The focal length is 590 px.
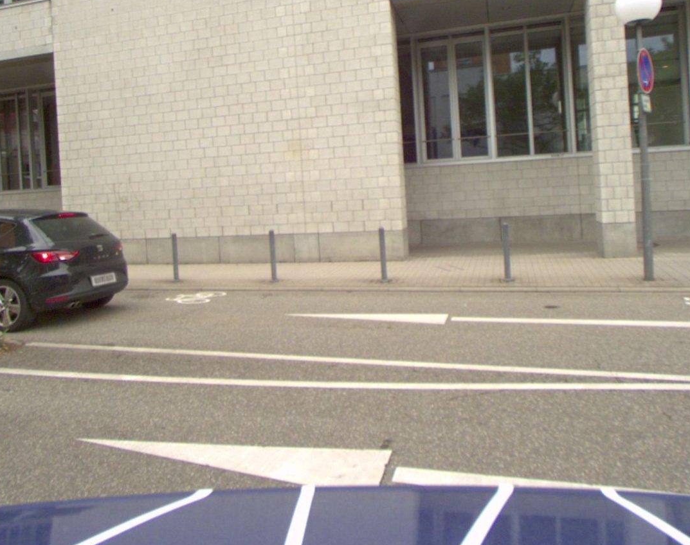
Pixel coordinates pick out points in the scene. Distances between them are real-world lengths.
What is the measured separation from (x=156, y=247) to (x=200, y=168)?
76.0 inches

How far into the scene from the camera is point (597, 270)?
9.40 meters

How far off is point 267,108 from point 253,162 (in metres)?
1.09

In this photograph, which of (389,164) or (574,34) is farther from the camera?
(574,34)

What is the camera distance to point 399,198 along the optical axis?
34.7 ft

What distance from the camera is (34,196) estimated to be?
51.6ft

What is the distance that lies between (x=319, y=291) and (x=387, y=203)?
2.35 meters

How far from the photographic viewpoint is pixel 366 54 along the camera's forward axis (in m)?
10.3

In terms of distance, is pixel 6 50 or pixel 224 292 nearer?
pixel 224 292

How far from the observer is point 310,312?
777 cm

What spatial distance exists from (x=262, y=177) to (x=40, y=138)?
11284 millimetres

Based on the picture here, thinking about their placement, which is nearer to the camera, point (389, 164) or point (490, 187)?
point (389, 164)

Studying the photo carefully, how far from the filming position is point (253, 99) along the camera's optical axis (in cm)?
1098

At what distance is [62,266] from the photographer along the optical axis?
21.7ft

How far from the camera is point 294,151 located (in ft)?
35.9

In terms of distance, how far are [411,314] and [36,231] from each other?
465 centimetres

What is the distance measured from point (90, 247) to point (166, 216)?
4881mm

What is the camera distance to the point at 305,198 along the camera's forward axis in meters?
11.1

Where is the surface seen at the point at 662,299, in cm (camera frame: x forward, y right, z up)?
(762, 389, -30)

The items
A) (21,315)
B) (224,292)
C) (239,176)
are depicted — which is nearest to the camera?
(21,315)

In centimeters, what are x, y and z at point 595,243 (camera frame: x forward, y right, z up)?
(1224, 502, 64)

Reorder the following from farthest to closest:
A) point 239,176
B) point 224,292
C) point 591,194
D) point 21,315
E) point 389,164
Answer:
point 591,194
point 239,176
point 389,164
point 224,292
point 21,315

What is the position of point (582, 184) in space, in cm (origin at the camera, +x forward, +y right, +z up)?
(1218, 482, 184)
